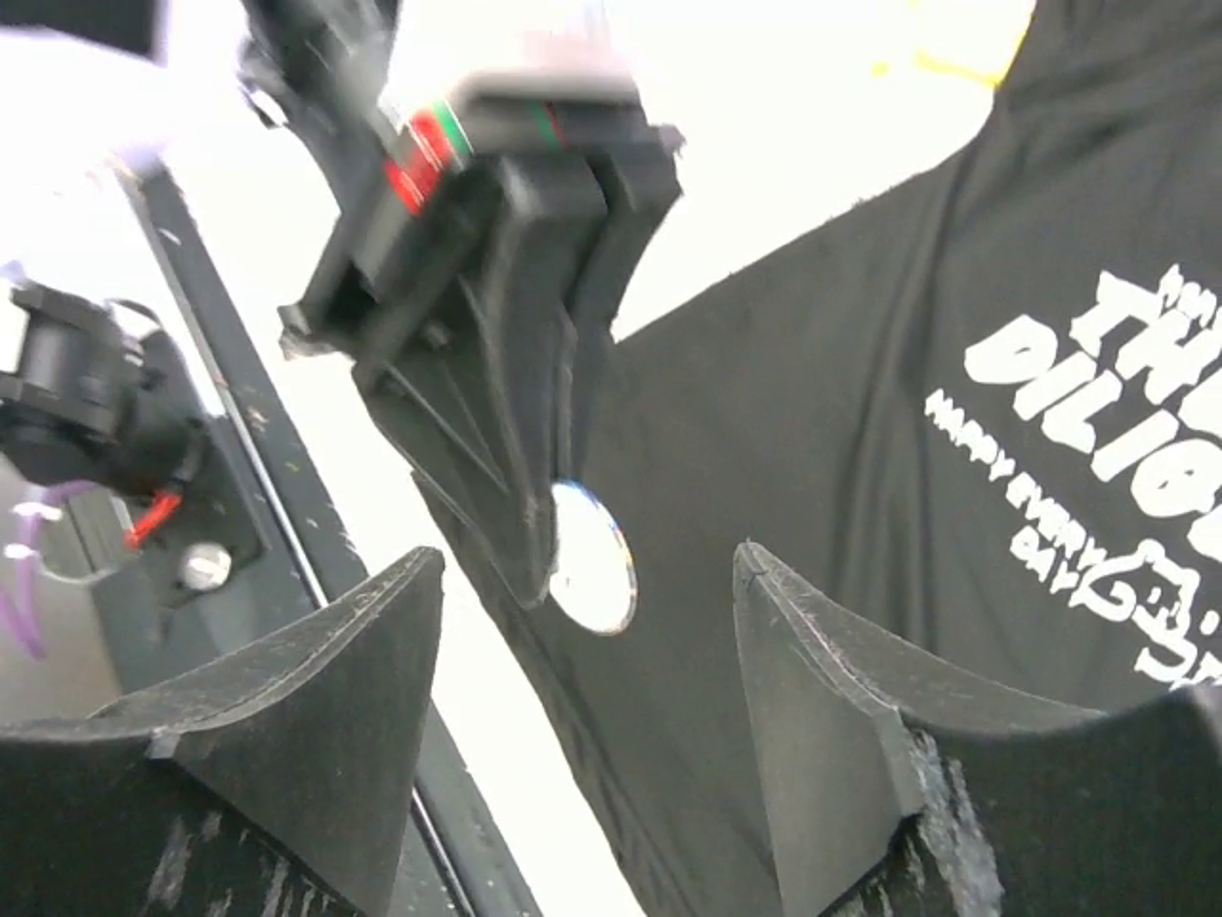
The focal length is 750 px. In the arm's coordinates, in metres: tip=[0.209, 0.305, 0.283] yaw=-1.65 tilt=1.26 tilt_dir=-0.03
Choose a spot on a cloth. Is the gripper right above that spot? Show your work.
Cloth: at (948, 402)
Where the gripper would land: (622, 610)
Error right in the image ~ 0.158 m
Error up in the image ~ 0.150 m
Image right, in the arm's axes = (cos(yaw), sin(yaw)) = (cos(-1.65), sin(-1.65)) = (-0.079, -0.997)
Image up, in the arm's axes = (-sin(yaw), cos(yaw)) = (0.997, -0.079)
Move = error right * image right + error up * image up = 0.158 * (-0.079, -0.997) + 0.150 * (0.997, -0.079) = (0.137, -0.169) m
Goal = tip + move = (0.209, 0.305) + (0.137, -0.169) = (0.346, 0.136) m
Length of the move = sqrt(0.137**2 + (-0.169)**2) = 0.218 m
Lined up (within 0.02 m)? 0.218 >= 0.02, so no
